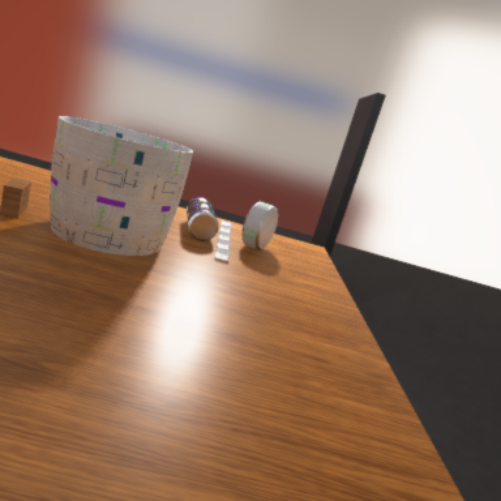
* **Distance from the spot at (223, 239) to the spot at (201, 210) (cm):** 8 cm
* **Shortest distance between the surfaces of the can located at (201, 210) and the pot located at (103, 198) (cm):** 6 cm
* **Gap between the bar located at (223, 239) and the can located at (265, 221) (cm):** 2 cm
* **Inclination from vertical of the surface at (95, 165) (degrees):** 1 degree
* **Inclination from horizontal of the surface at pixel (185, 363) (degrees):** 0 degrees
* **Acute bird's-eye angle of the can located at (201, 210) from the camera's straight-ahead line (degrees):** 14 degrees
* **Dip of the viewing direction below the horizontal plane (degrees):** 15 degrees
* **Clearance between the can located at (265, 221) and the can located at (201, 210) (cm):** 4 cm
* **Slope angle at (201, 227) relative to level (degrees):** 90 degrees
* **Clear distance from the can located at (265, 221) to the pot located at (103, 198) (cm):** 15 cm
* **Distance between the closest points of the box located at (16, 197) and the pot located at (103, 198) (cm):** 4 cm
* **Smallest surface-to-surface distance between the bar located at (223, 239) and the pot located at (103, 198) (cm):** 8 cm
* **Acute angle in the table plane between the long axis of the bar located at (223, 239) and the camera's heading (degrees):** 6 degrees
